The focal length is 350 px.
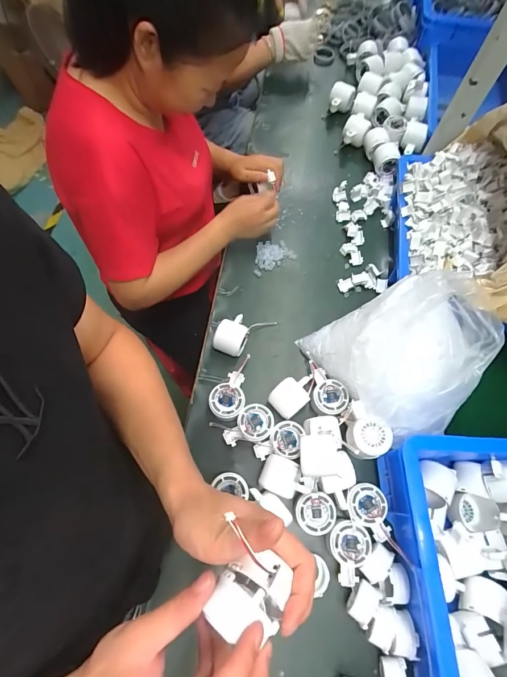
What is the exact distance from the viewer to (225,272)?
2.331 ft

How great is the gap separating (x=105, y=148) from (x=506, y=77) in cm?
117.8

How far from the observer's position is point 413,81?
0.89 m

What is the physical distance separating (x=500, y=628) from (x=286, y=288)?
0.60 metres

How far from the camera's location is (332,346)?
0.59 meters

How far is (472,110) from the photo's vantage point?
66.3 centimetres

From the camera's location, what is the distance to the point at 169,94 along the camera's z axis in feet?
1.75

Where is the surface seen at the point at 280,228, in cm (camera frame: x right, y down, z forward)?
(6.1, -24.8, 78.0)

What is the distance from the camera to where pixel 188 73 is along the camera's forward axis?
18.86 inches

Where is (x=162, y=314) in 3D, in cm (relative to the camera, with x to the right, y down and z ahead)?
(-22.1, -5.9, 83.7)

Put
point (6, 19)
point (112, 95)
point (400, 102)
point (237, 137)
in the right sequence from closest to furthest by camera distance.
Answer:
1. point (112, 95)
2. point (400, 102)
3. point (237, 137)
4. point (6, 19)

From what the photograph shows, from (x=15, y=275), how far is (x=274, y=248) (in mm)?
575

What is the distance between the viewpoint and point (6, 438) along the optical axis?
205mm

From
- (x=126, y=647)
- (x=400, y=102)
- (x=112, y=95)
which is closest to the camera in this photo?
(x=126, y=647)

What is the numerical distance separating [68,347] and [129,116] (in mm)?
483

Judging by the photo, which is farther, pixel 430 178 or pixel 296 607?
pixel 430 178

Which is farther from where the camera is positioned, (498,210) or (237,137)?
(237,137)

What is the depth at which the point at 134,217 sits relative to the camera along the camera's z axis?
55.5 centimetres

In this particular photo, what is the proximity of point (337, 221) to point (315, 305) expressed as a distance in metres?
0.22

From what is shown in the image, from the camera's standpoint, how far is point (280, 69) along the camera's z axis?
94.9cm

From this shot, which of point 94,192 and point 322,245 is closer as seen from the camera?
point 94,192

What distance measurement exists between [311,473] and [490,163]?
0.69 m

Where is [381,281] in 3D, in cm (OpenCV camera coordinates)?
(26.5, -11.7, 71.7)
